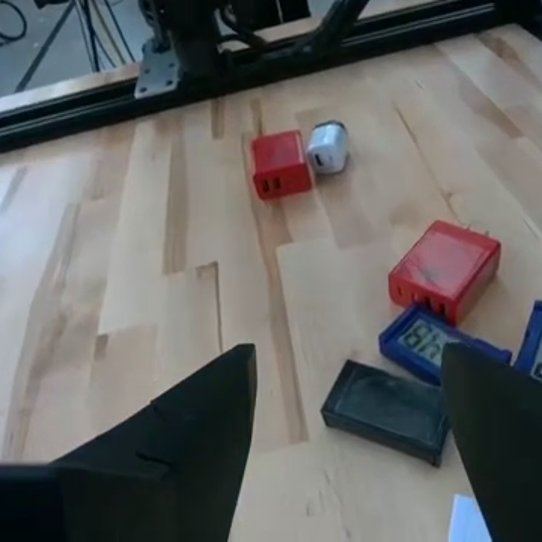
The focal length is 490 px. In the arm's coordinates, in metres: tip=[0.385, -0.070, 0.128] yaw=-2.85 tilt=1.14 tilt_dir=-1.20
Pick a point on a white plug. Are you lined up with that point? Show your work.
White plug: pixel (328, 136)
Where the gripper would land if lowered vertically: below the picture
Error right in the picture ~ -0.013 m
Error up in the picture ~ 0.302 m
Picture right, in the arm's axes = (cos(yaw), sin(yaw)) = (cos(-2.85), sin(-2.85)) = (-0.958, -0.287)
Picture up, in the arm's axes = (-sin(yaw), cos(yaw)) = (0.287, -0.958)
Move = error right * picture right + error up * picture up = -0.013 * (-0.958, -0.287) + 0.302 * (0.287, -0.958) = (0.099, -0.286) m
New position = tip + move = (0.385, -0.070) + (0.099, -0.286) = (0.484, -0.356) m
Length of the move = sqrt(0.099**2 + (-0.286)**2) = 0.303 m
Lined up (within 0.02 m)? 0.303 >= 0.02, so no
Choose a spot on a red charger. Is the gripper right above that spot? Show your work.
Red charger: pixel (443, 273)
Where the gripper would land if lowered vertically: below the picture
Error right in the picture ~ 0.047 m
Error up in the picture ~ 0.136 m
Picture right, in the arm's axes = (cos(yaw), sin(yaw)) = (cos(-2.85), sin(-2.85)) = (-0.958, -0.287)
Picture up, in the arm's axes = (-sin(yaw), cos(yaw)) = (0.287, -0.958)
Move = error right * picture right + error up * picture up = 0.047 * (-0.958, -0.287) + 0.136 * (0.287, -0.958) = (-0.006, -0.144) m
New position = tip + move = (0.385, -0.070) + (-0.006, -0.144) = (0.379, -0.214) m
Length of the move = sqrt((-0.006)**2 + (-0.144)**2) = 0.144 m
Lined up (within 0.02 m)? 0.144 >= 0.02, so no
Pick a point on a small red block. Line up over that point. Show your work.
Small red block: pixel (282, 173)
Where the gripper would land if lowered vertically: below the picture
Error right in the picture ~ -0.053 m
Error up in the picture ~ 0.271 m
Picture right, in the arm's axes = (cos(yaw), sin(yaw)) = (cos(-2.85), sin(-2.85)) = (-0.958, -0.287)
Picture up, in the arm's axes = (-sin(yaw), cos(yaw)) = (0.287, -0.958)
Move = error right * picture right + error up * picture up = -0.053 * (-0.958, -0.287) + 0.271 * (0.287, -0.958) = (0.129, -0.244) m
New position = tip + move = (0.385, -0.070) + (0.129, -0.244) = (0.514, -0.314) m
Length of the move = sqrt(0.129**2 + (-0.244)**2) = 0.276 m
Already lined up (within 0.02 m)? 0.276 >= 0.02, so no
